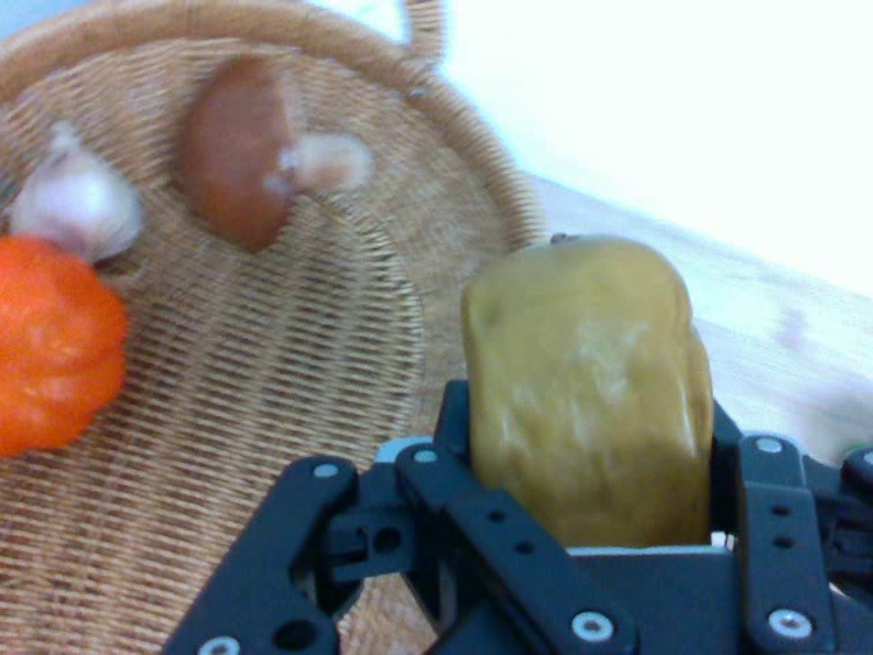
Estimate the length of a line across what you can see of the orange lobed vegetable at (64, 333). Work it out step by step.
Real span ≈ 7.3 cm
Opposite edges: (64, 254), (64, 445)
Span in pixels = 445 - 254 = 191 px
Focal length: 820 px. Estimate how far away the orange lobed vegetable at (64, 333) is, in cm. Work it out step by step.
Depth = focal length * real span / span in pixels = 820 * 7.3 / 191 = 31.3 cm
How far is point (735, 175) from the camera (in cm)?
44.0
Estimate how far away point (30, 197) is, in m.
0.328
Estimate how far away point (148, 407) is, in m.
0.356
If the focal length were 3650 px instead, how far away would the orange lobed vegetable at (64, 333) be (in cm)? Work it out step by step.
Depth = focal length * real span / span in pixels = 3650 * 7.3 / 191 = 139.5 cm
